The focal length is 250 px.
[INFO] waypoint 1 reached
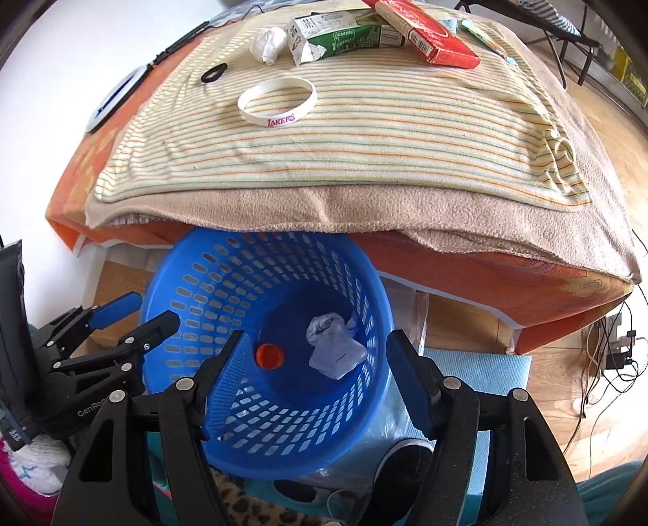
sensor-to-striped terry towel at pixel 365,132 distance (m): 0.157
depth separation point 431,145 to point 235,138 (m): 0.035
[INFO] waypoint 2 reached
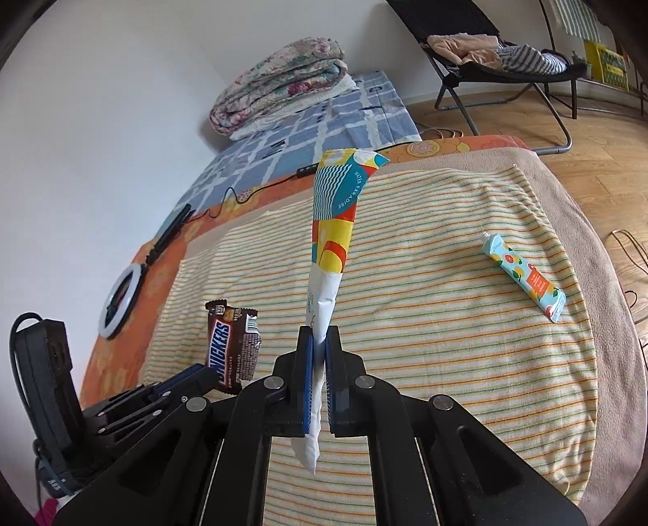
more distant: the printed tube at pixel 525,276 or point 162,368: point 162,368
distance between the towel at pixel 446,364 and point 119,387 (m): 0.569
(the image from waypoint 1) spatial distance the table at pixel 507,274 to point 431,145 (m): 0.132
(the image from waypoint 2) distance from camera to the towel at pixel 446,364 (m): 0.169
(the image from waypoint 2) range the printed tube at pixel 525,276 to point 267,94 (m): 1.223
